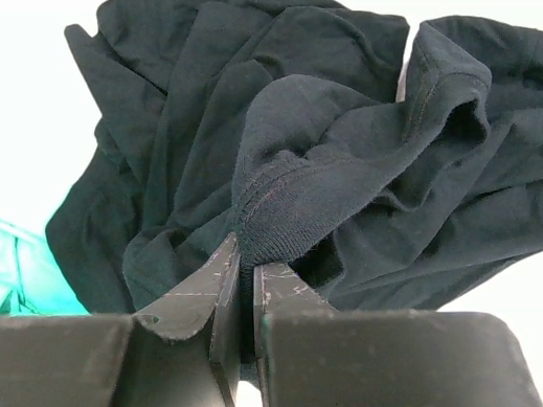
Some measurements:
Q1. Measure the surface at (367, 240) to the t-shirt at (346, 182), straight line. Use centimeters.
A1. Approx. 9.3 centimetres

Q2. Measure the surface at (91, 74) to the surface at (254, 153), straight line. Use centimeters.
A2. Approx. 20.1 centimetres

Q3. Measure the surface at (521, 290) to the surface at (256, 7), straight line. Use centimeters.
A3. Approx. 28.2 centimetres

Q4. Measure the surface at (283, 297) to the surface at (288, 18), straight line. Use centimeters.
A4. Approx. 25.5 centimetres

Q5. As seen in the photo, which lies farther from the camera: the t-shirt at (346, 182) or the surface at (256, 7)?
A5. The surface at (256, 7)

